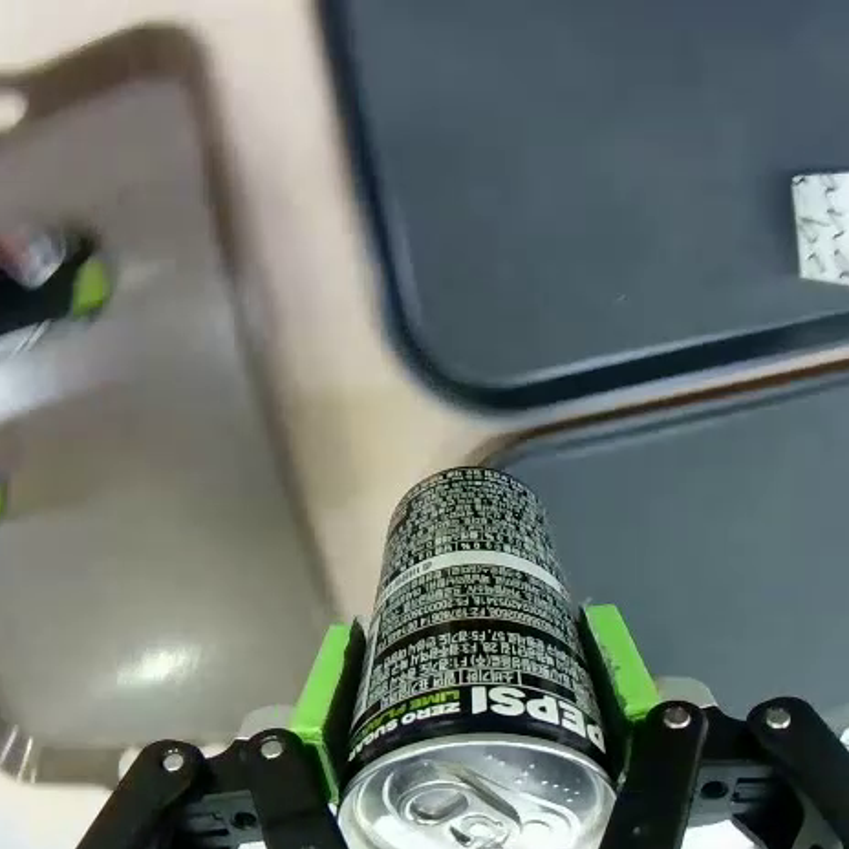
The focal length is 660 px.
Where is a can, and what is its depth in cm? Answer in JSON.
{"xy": [478, 740], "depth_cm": 9.9}
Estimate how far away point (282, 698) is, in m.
0.355
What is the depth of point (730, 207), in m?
0.279
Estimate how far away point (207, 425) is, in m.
0.302
